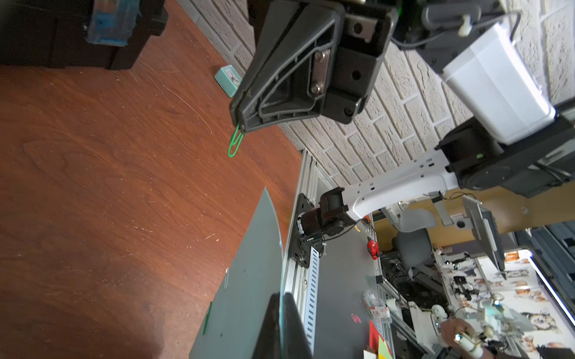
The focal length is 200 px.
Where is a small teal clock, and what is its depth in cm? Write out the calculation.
Location: (228, 80)
Edge pixels: (220, 87), (238, 73)
Size in the image = √((238 - 220)² + (87 - 73)²) = 23 px
Real size ≈ 6.1 cm
Distance from the camera = focal length × real size / size in the image = 200 × 6.1 / 23 = 53.0 cm
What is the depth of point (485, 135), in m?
0.291
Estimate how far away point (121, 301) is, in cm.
22.7
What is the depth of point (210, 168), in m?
0.391
